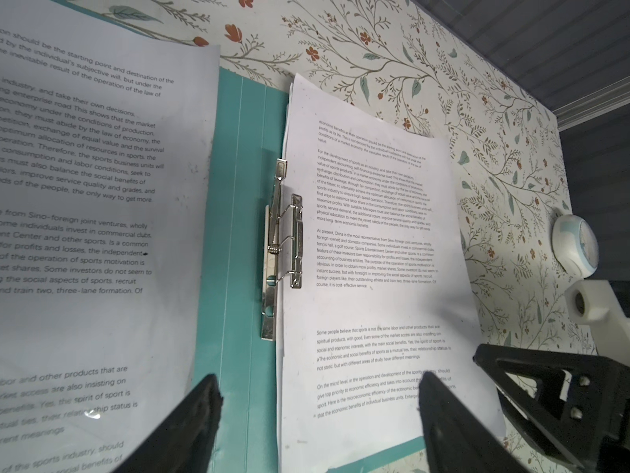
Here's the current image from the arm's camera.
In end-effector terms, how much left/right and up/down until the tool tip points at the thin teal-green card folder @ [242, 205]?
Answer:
left by 58 millimetres, then up by 14 millimetres
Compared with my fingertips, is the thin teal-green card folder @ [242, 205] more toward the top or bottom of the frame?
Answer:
top
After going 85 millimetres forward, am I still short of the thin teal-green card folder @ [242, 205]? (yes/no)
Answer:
yes
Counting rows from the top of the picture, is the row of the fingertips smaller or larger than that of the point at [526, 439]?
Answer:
smaller
